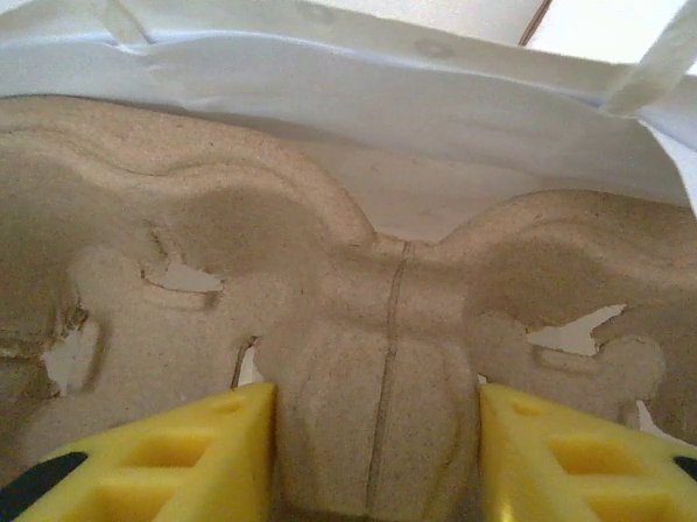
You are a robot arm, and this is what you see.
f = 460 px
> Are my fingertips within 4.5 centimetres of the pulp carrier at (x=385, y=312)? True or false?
True.
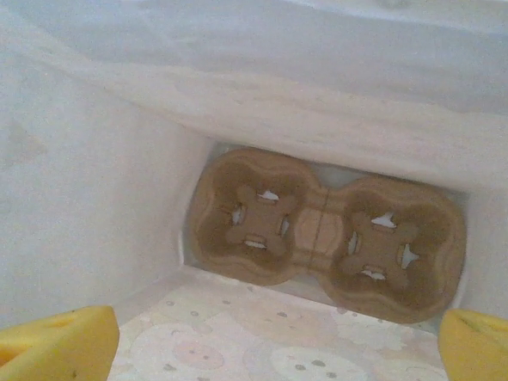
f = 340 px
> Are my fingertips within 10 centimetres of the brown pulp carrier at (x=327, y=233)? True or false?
False.
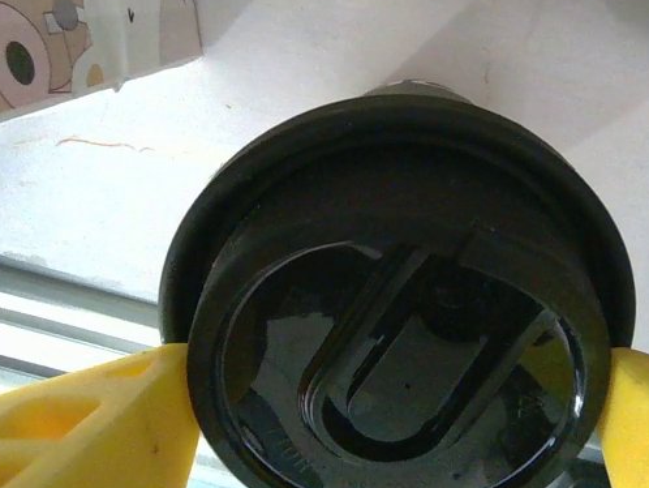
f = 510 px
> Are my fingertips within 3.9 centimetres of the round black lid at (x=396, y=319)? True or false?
True.
